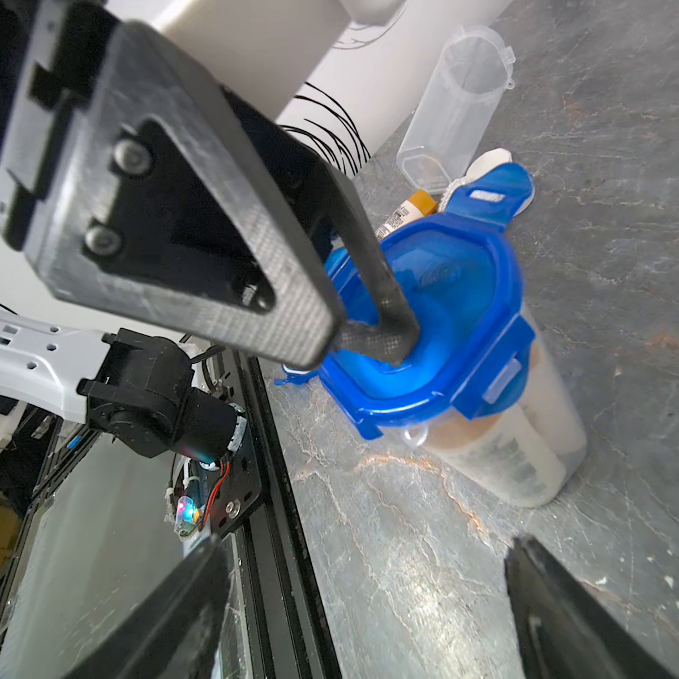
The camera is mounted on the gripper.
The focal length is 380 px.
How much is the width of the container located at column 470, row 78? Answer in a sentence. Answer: The container located at column 470, row 78 is roughly 7.6 centimeters across.
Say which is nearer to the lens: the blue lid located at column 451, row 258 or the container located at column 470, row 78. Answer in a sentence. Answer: Of the blue lid located at column 451, row 258 and the container located at column 470, row 78, the lower depth value goes to the blue lid.
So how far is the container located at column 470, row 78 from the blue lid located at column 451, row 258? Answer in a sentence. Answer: The actual distance between the container located at column 470, row 78 and the blue lid located at column 451, row 258 is close to 36.7 centimeters.
